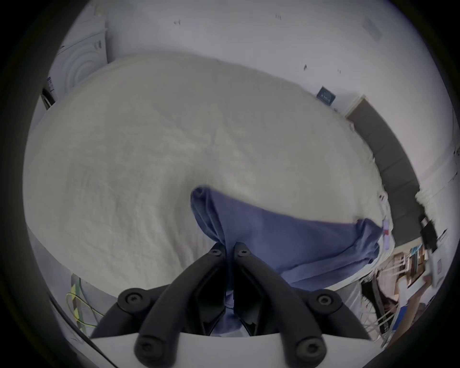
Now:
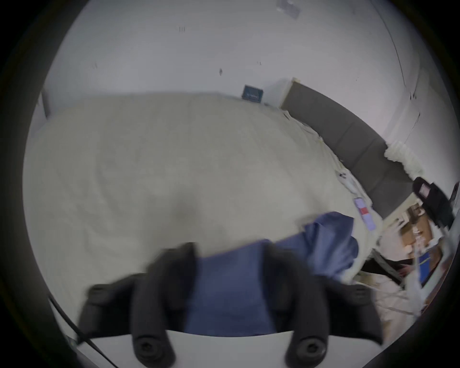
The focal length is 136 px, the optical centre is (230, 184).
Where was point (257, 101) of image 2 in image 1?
[328, 104]
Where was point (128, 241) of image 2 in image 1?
[267, 196]
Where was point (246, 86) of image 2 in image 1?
[322, 88]
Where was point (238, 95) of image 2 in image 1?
[314, 93]
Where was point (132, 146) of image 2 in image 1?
[253, 115]
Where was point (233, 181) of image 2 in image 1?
[325, 173]
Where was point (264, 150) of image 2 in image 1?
[340, 156]
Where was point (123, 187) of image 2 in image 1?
[256, 150]
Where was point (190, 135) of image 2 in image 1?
[295, 123]
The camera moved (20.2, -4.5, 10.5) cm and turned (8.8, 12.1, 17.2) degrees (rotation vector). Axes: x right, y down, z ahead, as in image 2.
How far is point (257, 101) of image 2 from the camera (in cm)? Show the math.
Same point in image 1: (328, 104)
Lens distortion: too large to triangulate
Depth by eye ≈ 103.2 cm
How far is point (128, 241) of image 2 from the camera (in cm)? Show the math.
Same point in image 1: (267, 196)
Lens distortion: too large to triangulate
Depth by eye ≈ 17.5 cm
